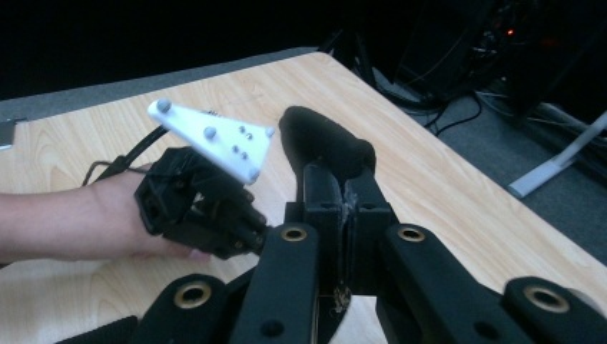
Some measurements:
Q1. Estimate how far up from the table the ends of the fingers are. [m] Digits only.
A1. 0.213

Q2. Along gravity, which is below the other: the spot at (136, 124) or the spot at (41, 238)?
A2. spot at (136, 124)

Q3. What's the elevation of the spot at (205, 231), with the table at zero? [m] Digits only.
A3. 0.105

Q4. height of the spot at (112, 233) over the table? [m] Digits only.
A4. 0.093

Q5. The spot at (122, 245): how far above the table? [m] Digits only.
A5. 0.083

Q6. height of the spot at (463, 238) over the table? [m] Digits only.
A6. 0.000

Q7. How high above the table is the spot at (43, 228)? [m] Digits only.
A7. 0.101

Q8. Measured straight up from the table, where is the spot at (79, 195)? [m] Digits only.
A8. 0.107

